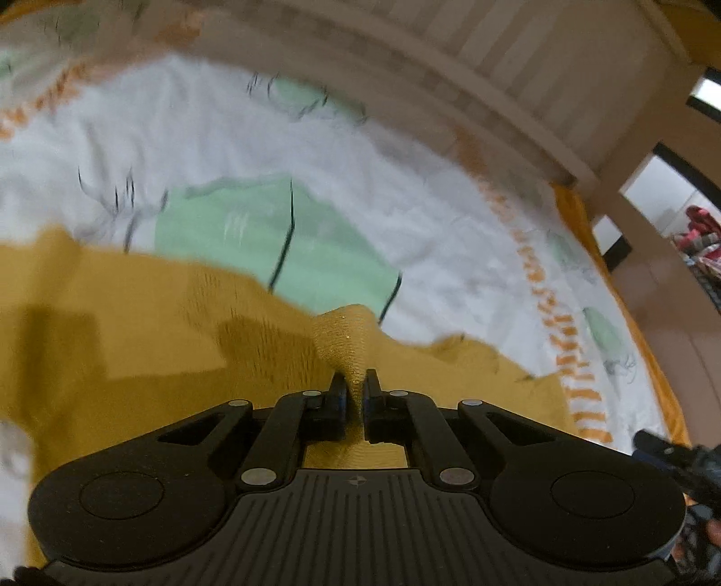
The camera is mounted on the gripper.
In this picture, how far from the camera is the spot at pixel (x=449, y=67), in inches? Approximately 29.6 in
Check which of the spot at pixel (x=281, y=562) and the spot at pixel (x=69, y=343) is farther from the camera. The spot at pixel (x=69, y=343)
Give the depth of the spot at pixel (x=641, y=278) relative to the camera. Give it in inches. Approximately 28.4 in
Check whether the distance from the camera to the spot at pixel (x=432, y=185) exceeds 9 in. Yes
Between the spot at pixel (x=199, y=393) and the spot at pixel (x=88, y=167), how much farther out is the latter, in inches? Approximately 2.5 in
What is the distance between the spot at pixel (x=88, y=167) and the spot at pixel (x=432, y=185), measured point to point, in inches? Approximately 19.8 in
